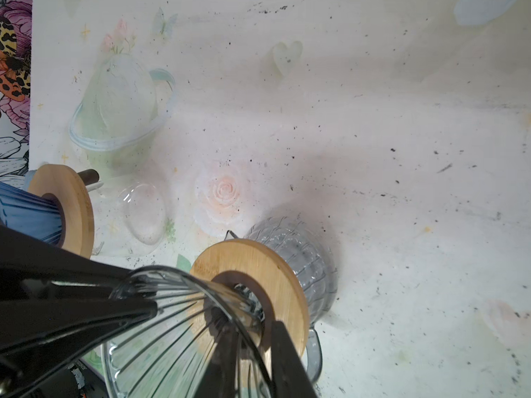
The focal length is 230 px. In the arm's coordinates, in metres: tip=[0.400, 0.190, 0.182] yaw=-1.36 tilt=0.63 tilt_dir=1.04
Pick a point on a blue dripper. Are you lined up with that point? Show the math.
Blue dripper: at (30, 211)
Spot straight below the gripper: (298, 279)
Gap right in the picture ≈ -0.245 m
Gap up in the picture ≈ 0.034 m
Picture right, in the arm's axes = (cos(yaw), sin(yaw)) = (cos(-1.36), sin(-1.36)) = (0.209, -0.978)
Picture up, in the arm's axes = (-sin(yaw), cos(yaw)) = (0.978, 0.209)
Move = gap right × picture right + gap up × picture up = -0.245 × (0.209, -0.978) + 0.034 × (0.978, 0.209) = (-0.018, 0.247) m
Goal = tip + move = (0.400, 0.190) + (-0.018, 0.247) = (0.382, 0.437) m
Length of the move = √((-0.018)² + 0.247²) = 0.248 m
Lined up (within 0.02 m)? 0.248 ≥ 0.02, so no
